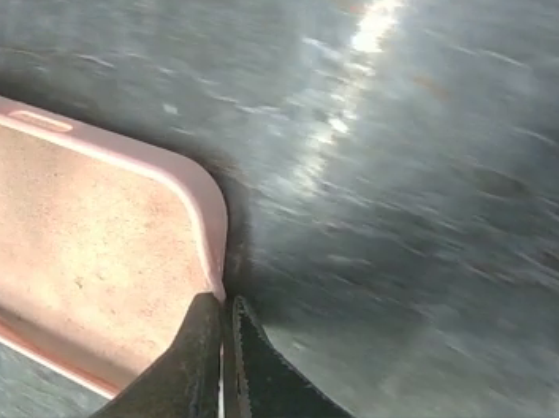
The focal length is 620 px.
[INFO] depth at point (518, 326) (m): 0.12
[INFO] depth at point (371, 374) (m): 0.14
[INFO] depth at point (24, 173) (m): 0.17
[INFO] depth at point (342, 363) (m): 0.14
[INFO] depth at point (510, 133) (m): 0.11
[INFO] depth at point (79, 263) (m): 0.17
